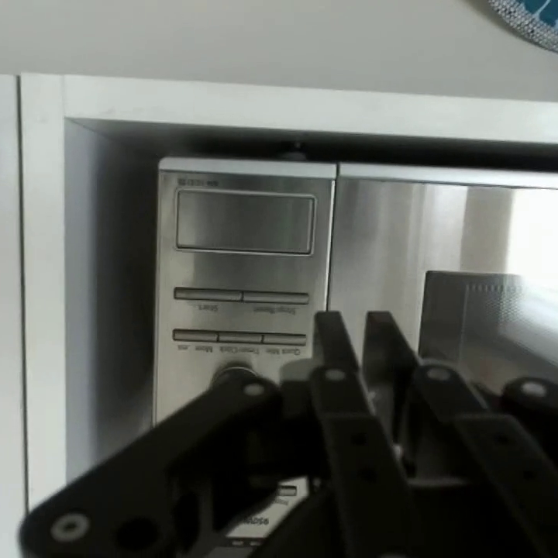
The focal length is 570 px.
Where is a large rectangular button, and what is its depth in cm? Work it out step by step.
Location: (229, 335)
Opposite edges: (218, 336), (261, 338)
Size in pixels = √((261 − 218)² + (338 − 336)²) = 43 px
Actual size ≈ 2.1 cm
Depth = focal length × actual size / size in pixels = 570 × 2.1 / 43 = 27.8 cm
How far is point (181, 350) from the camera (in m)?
0.28
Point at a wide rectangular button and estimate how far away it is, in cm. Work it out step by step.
Location: (180, 334)
Opposite edges: (173, 335), (217, 335)
Size in pixels = 217 − 173 = 44 px
Actual size ≈ 2.2 cm
Depth = focal length × actual size / size in pixels = 570 × 2.2 / 44 = 28.5 cm
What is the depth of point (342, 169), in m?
0.27
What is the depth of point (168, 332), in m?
0.28
